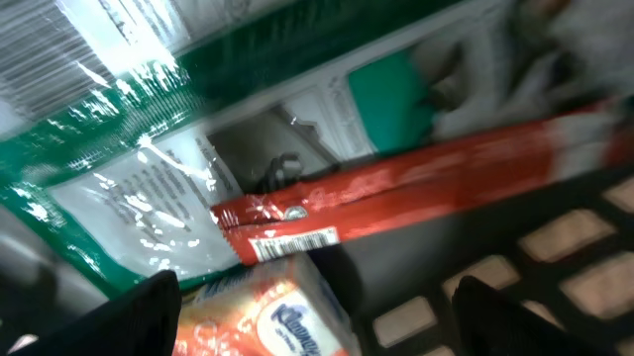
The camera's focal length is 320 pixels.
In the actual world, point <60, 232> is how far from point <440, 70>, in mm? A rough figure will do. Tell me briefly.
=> A string stretched from point <60, 232> to point <440, 70> would measure 153 mm.
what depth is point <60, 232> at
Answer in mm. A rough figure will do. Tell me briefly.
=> From where the picture was taken, point <60, 232> is about 125 mm away.
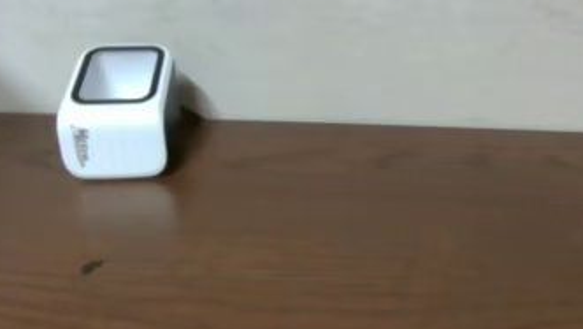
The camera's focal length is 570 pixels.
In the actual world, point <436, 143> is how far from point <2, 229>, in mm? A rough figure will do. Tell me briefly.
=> A string stretched from point <436, 143> to point <2, 229> would measure 384 mm.
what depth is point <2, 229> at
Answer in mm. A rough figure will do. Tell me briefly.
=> From where the picture was taken, point <2, 229> is about 464 mm away.
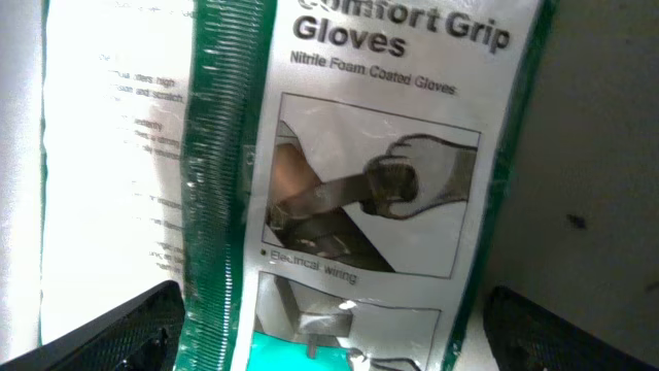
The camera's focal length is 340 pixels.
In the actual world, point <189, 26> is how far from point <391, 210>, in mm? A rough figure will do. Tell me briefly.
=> A string stretched from point <189, 26> to point <391, 210> would measure 71 mm.
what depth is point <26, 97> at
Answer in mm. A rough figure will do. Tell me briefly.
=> From where the picture was taken, point <26, 97> is about 103 mm away.
